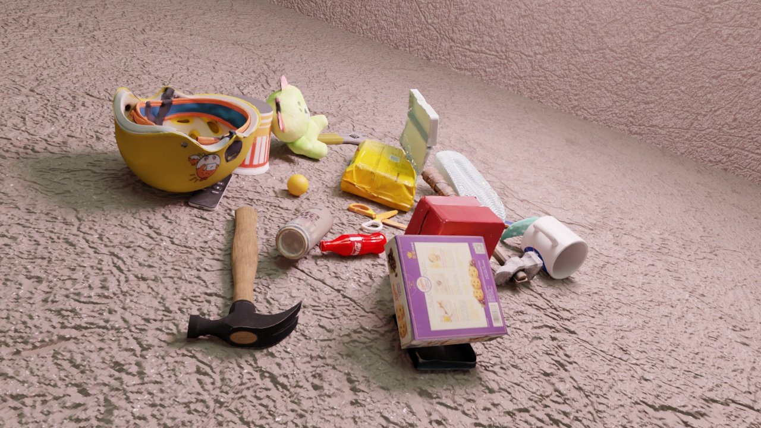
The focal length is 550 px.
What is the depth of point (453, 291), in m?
0.714
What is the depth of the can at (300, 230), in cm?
85.7
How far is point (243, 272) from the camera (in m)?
0.748
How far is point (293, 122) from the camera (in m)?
1.117
